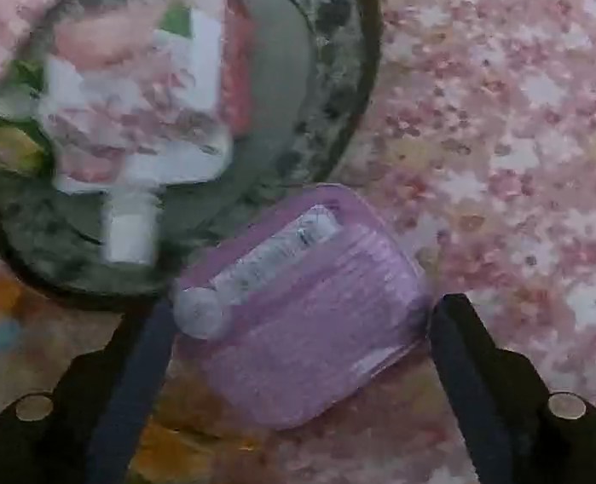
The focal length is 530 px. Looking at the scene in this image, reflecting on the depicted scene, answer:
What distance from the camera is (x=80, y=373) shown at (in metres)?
0.087

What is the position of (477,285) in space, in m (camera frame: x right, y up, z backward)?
(0.047, -0.012, -0.131)

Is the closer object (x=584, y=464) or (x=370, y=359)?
(x=584, y=464)

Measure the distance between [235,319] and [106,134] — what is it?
0.074m

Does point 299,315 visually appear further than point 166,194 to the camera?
No

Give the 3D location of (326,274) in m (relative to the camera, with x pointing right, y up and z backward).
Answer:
(0.006, -0.008, -0.120)

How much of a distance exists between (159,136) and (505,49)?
0.113 meters

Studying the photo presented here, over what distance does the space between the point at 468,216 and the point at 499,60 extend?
5.5cm

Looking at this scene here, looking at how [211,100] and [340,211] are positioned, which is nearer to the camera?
[340,211]

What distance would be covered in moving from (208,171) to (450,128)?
7.3 centimetres

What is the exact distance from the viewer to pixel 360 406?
0.428ft

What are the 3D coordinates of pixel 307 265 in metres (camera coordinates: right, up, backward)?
(0.002, -0.005, -0.120)

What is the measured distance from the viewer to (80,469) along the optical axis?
70 mm

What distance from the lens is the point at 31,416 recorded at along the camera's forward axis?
2.99 inches

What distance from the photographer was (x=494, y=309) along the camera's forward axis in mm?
128

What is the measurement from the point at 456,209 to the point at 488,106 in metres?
0.036

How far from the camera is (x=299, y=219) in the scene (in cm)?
12.1

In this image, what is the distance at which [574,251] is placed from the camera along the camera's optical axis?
0.411 ft

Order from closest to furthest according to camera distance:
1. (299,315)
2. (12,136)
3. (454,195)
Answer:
(299,315) → (454,195) → (12,136)

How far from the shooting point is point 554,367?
4.63 inches

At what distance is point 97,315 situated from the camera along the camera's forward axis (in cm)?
16.1

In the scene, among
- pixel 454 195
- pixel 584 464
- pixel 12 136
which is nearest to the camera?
pixel 584 464
